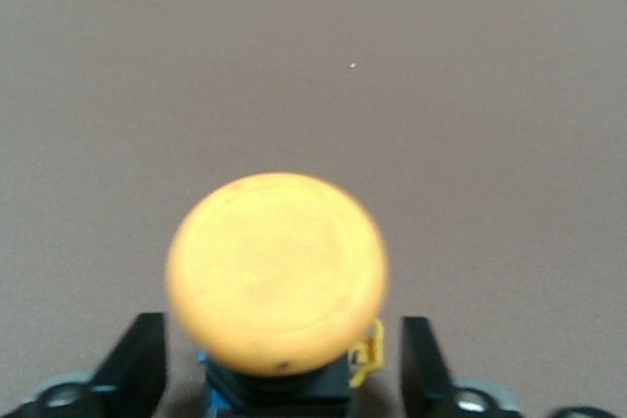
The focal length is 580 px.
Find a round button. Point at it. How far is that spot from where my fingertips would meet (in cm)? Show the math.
Where the fingertips would meet: pixel (282, 366), depth ≈ 16.4 cm
Round button: pixel (275, 260), depth ≈ 11.5 cm
Ahead = object depth - fingertip depth = 11.5 - 16.4 = -4.9 cm
Right of the fingertips ≈ 0.2 cm
Down from the fingertips ≈ -4.0 cm
Straight-line distance = √(ahead² + right² + down²) = √((-4.9)² + 0.2² + (-4.0)²) = 6.3 cm
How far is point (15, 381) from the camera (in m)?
0.16
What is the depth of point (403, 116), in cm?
25.5
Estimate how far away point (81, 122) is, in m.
0.24
